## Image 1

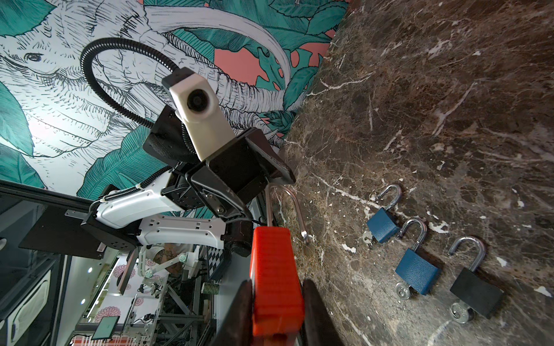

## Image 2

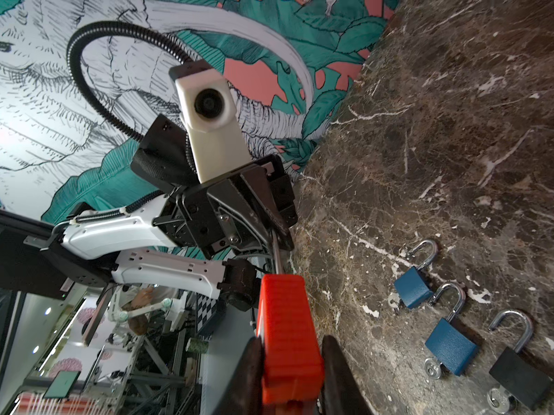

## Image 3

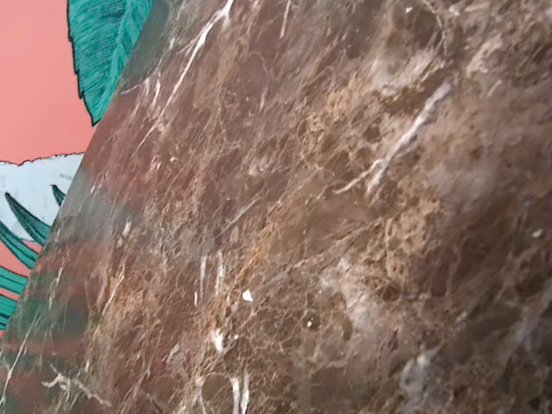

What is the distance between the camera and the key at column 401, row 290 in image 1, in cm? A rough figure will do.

25 cm

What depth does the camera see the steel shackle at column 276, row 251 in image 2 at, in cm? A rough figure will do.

15 cm

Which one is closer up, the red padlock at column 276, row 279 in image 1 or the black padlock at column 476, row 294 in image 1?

the red padlock

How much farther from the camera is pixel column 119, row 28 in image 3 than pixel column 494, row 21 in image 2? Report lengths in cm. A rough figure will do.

16 cm

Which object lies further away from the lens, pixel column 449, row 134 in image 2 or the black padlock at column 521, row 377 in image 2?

pixel column 449, row 134 in image 2

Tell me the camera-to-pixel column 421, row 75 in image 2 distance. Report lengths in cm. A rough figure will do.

42 cm

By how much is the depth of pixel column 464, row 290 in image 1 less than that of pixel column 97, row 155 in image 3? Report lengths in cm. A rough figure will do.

28 cm

